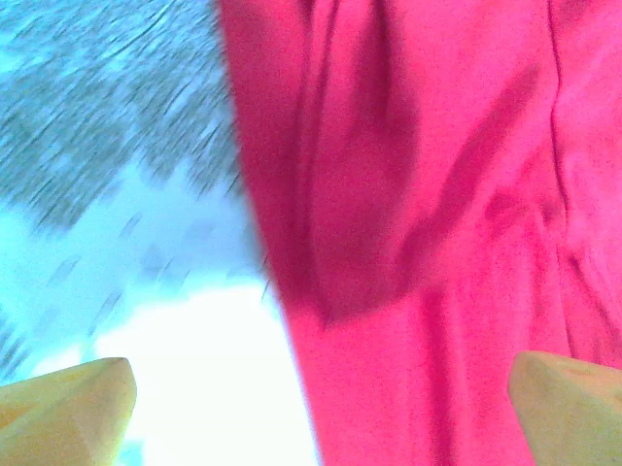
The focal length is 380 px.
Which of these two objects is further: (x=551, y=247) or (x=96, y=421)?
(x=551, y=247)

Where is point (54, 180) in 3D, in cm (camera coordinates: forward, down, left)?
(10.6, -1.5, 7.3)

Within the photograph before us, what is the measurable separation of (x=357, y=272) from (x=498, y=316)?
6.8 cm

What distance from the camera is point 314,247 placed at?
0.130 metres

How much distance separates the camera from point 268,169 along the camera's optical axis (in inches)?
4.91

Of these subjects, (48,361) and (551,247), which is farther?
(551,247)

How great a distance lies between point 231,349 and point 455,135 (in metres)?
0.114

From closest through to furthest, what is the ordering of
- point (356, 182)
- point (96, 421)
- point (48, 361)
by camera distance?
point (96, 421), point (48, 361), point (356, 182)

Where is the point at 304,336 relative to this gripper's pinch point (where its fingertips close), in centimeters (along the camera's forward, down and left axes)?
(3.7, 0.1, 0.5)

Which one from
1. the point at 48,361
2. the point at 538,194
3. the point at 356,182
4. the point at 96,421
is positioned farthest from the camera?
the point at 538,194

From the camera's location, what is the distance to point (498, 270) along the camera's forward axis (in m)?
0.156

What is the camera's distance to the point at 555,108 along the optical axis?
0.163 m

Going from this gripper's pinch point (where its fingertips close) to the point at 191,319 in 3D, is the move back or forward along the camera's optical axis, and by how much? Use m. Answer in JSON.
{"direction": "forward", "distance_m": 0.025}

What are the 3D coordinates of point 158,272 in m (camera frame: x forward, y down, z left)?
(0.115, 0.012, 0.047)

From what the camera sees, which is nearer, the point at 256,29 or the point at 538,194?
the point at 256,29

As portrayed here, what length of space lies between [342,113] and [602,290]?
0.149 m

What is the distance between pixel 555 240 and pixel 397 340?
0.087m

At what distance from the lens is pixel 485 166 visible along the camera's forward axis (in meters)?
0.152

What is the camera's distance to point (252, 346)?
0.409ft

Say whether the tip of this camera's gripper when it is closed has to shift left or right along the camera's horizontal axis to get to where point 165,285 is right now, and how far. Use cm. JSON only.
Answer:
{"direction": "left", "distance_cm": 4.7}

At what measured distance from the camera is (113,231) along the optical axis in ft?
0.364

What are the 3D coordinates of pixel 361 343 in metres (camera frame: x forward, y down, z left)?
(0.137, 0.040, -0.017)

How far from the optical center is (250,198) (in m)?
0.123

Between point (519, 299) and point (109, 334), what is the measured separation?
6.14 inches

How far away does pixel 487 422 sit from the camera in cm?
15.6

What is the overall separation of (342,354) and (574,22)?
0.175m

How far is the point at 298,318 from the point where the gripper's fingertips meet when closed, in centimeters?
3.7
